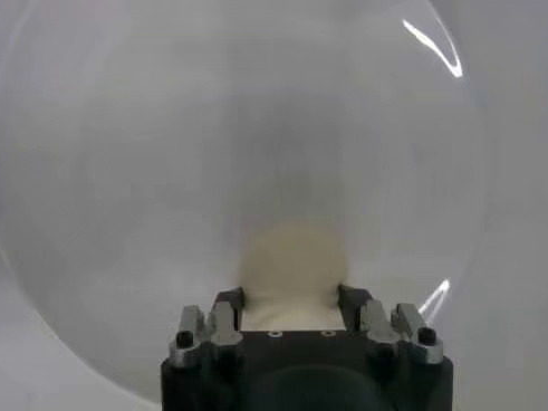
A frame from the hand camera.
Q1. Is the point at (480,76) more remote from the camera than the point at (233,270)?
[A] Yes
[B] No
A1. A

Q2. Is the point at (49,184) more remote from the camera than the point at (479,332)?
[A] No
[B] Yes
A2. A

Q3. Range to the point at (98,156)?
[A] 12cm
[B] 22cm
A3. B

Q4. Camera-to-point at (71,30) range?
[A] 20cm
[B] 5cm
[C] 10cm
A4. A

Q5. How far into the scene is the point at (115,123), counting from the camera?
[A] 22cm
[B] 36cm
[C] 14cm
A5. A

